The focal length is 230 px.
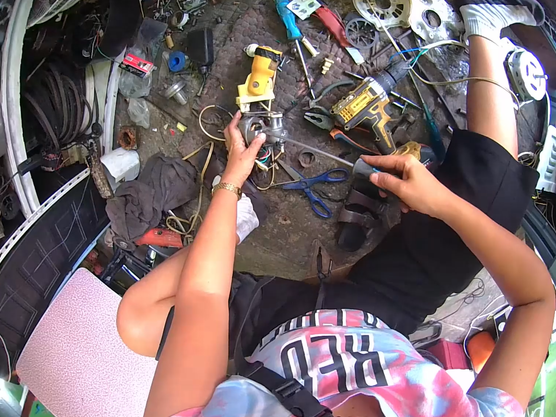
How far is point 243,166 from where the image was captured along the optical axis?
424 millimetres

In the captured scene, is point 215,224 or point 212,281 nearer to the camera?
point 212,281

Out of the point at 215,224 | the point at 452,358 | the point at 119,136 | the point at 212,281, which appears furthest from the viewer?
the point at 452,358

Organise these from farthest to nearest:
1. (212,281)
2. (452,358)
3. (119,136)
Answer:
(452,358), (119,136), (212,281)

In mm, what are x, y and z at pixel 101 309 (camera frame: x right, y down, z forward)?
(-606, 345, 546)

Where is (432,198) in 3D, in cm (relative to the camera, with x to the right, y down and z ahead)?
(19.1, -1.3, 23.6)

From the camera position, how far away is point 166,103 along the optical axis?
51.9cm

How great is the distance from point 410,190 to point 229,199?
0.293 meters

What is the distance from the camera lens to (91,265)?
135.6cm

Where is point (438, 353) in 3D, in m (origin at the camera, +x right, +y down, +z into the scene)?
(0.850, 0.759, 0.784)

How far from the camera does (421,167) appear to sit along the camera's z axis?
0.834 ft

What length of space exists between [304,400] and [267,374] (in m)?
0.058

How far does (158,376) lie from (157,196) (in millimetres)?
540

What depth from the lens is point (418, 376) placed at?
5.16 inches

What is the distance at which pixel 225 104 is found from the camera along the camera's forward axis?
0.495 m

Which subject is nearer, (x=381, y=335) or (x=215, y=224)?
(x=381, y=335)

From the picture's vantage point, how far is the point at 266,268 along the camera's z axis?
80.6 cm

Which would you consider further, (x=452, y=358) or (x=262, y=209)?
(x=452, y=358)

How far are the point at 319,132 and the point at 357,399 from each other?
0.496 metres

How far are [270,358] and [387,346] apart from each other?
0.135 metres

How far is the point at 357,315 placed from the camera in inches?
12.25

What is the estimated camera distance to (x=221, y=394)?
159 millimetres

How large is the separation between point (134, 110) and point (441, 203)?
749 millimetres
